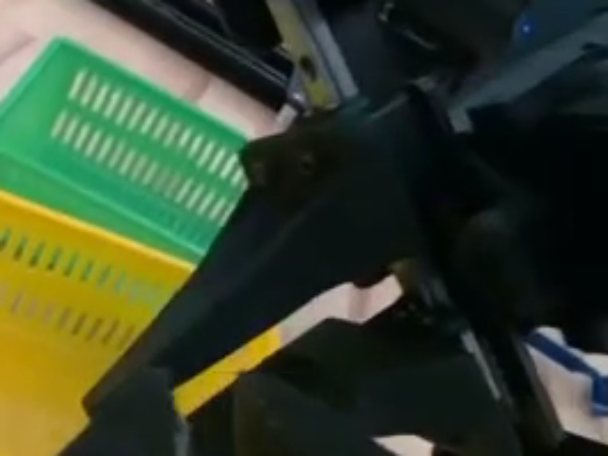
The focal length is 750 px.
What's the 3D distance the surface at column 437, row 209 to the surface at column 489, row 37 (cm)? ~4.0 cm
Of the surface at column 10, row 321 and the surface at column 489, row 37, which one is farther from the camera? The surface at column 10, row 321
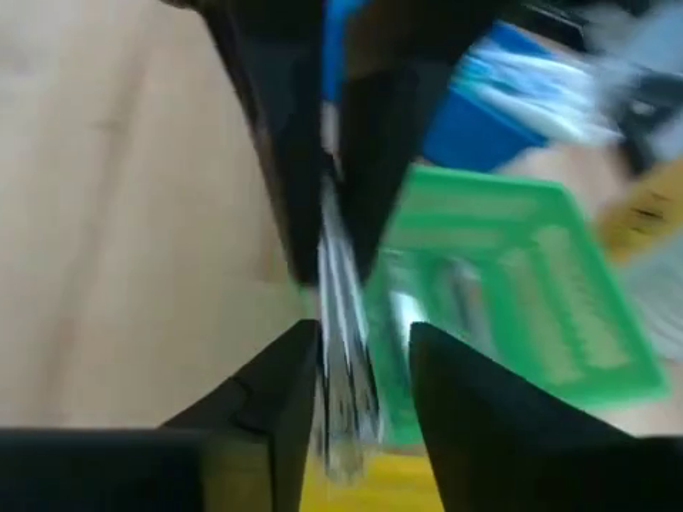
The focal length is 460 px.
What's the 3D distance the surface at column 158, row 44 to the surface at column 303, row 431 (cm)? ~26.2 cm
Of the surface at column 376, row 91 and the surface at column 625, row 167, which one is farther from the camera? The surface at column 625, row 167
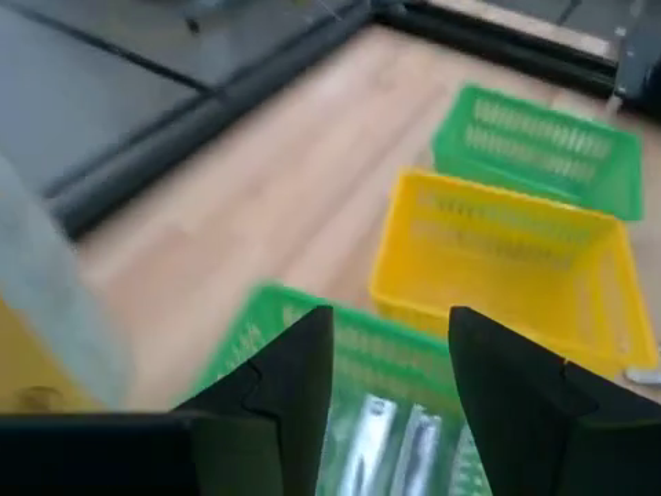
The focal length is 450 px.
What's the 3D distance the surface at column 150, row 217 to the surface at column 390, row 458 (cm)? ~23.6 cm
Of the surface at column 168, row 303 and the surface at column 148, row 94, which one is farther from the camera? The surface at column 148, row 94
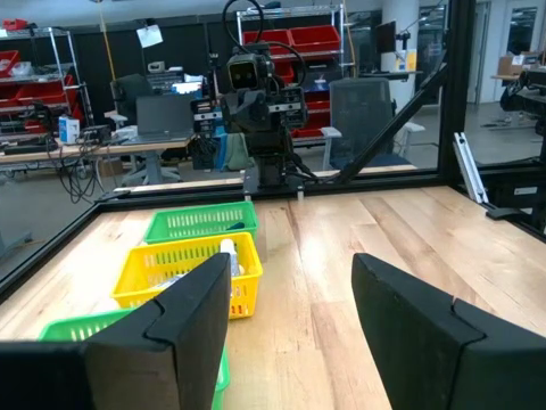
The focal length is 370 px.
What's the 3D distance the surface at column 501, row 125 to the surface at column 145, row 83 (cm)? ~435.2 cm
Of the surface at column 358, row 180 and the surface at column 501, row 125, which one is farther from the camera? The surface at column 501, row 125
